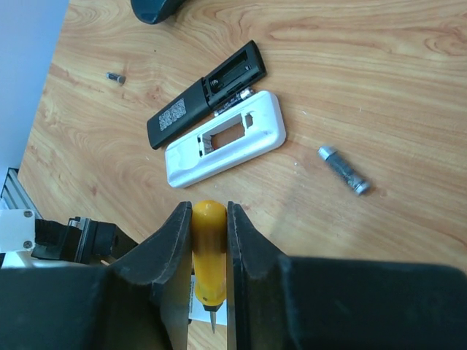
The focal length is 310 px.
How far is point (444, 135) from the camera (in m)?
0.181
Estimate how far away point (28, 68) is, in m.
0.680
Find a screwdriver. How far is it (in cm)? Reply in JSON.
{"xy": [209, 238], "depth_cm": 12.8}
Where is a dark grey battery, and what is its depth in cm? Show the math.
Location: (357, 184)
Edge pixels: (322, 146), (365, 191)
Apparent size = √((365 - 322)² + (191 - 146)²) = 62 px
True size ≈ 4.3 cm
Distance from the camera = focal length × true size / apparent size = 310 × 4.3 / 62 = 21.5 cm
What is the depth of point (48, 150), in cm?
59.8
